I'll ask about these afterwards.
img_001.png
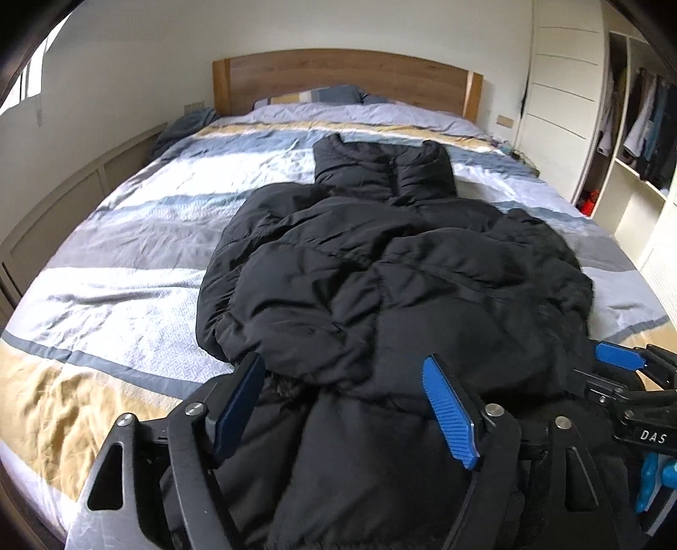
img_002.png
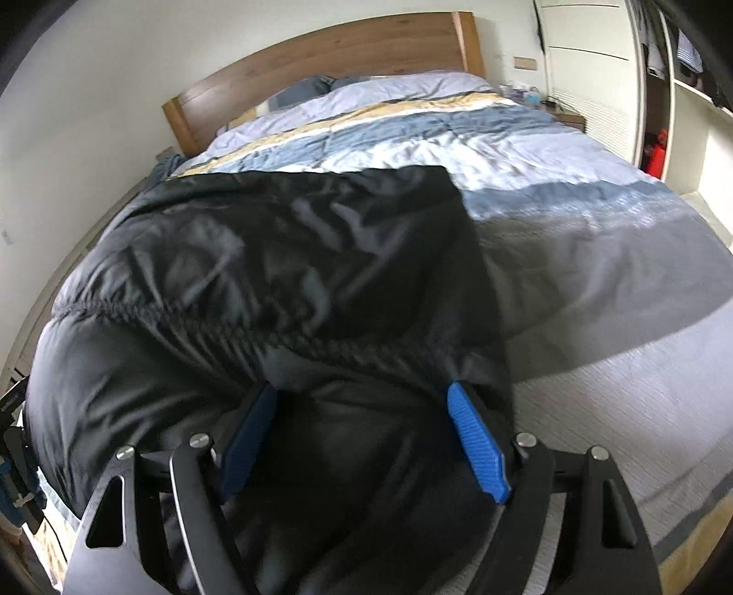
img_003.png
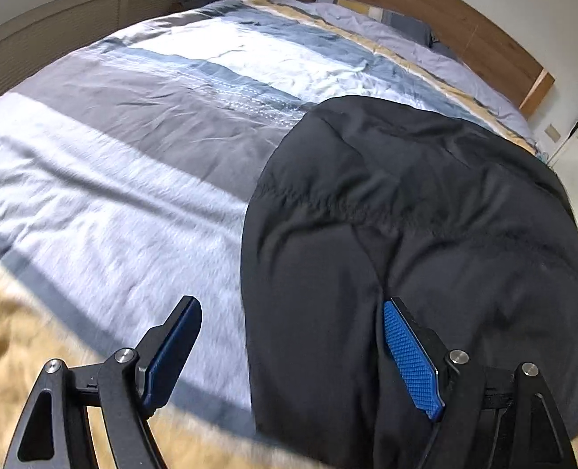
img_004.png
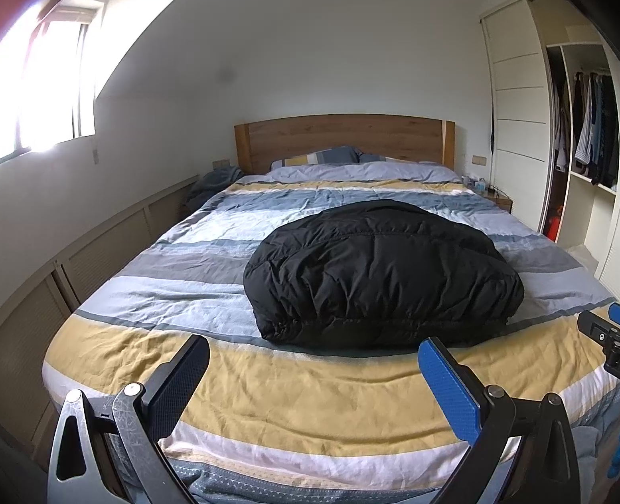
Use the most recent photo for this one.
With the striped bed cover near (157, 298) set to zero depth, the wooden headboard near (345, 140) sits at 131.0cm.
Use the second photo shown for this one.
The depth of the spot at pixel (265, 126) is 104.0cm.
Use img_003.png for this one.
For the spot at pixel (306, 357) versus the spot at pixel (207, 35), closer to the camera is the spot at pixel (306, 357).
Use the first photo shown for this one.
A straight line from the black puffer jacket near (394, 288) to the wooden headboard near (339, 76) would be 174.2cm long.
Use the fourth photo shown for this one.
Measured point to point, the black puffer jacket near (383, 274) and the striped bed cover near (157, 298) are 52.4cm apart.
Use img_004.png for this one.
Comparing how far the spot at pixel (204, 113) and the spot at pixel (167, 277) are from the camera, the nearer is the spot at pixel (167, 277).
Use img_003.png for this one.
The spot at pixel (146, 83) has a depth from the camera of 32.4cm.
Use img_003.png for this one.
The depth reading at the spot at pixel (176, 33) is 48.4cm.
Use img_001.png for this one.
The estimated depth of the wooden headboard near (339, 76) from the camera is 127.1cm.
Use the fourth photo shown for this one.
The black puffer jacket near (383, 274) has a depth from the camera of 36.5cm.
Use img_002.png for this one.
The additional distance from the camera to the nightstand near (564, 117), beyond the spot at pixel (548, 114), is 36.0cm.
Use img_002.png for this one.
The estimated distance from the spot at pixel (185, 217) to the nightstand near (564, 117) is 168.8cm.
